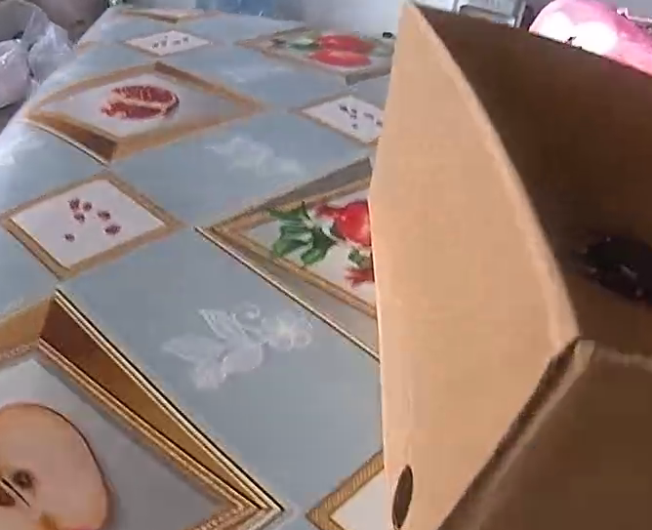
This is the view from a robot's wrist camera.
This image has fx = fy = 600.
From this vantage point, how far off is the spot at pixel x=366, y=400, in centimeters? The spot at pixel x=366, y=400 sits about 21.9 cm away.
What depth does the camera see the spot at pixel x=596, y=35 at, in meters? 0.774 m from the camera.
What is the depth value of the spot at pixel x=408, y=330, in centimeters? Roughly 19.6 cm.
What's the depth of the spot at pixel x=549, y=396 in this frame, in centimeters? It's roughly 9.6 cm from the lens.
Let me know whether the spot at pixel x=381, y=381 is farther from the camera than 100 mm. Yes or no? yes
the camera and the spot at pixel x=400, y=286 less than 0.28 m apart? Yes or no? yes
